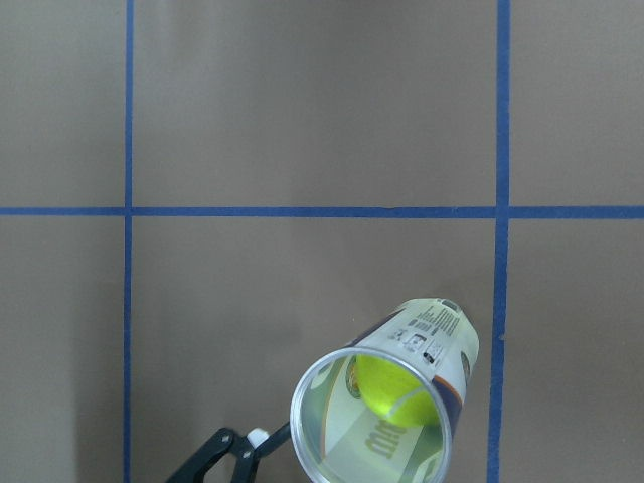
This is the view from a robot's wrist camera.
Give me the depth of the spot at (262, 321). It's roughly 47.3 centimeters from the lens.
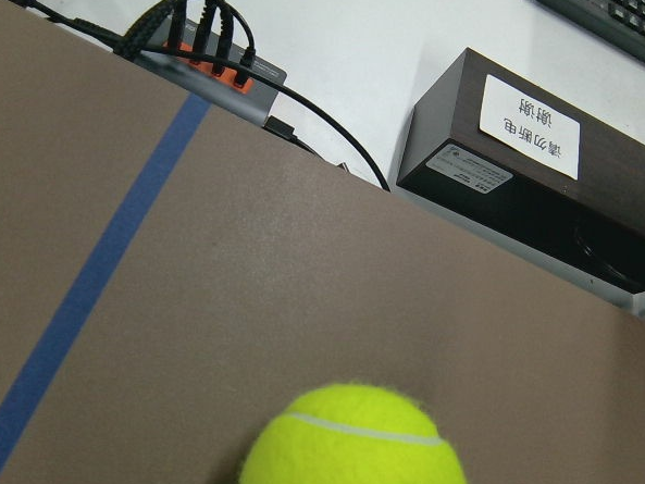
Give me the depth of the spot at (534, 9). It's roughly 50.0 centimeters from the lens.
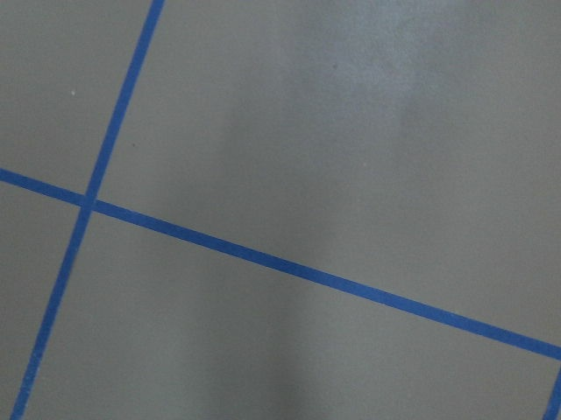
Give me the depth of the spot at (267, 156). It's roughly 32.5 centimeters from the lens.
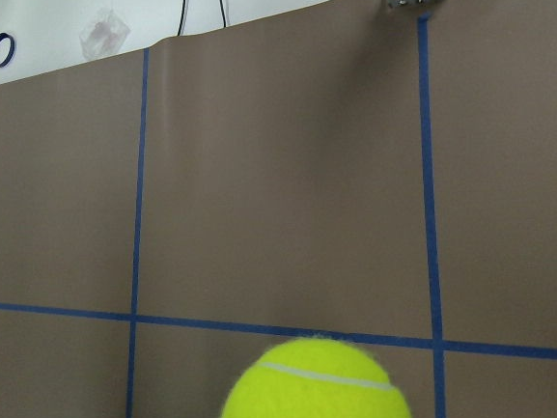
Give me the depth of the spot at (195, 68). It's roughly 62.3 centimeters from the lens.
